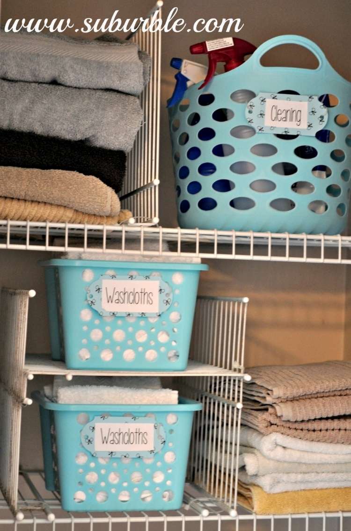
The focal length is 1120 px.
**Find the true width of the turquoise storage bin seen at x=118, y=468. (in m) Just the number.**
0.20

